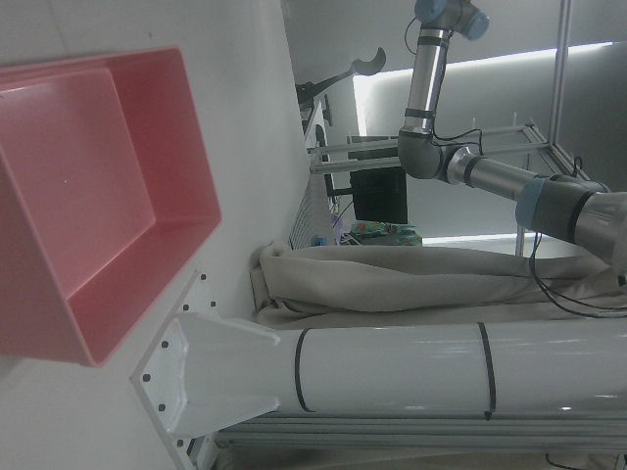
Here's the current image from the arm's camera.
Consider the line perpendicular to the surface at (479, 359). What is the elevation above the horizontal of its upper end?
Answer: 2 degrees
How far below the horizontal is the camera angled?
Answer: 11 degrees
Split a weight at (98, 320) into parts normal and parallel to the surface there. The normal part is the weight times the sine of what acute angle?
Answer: 1 degree
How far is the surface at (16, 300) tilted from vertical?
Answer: 5 degrees
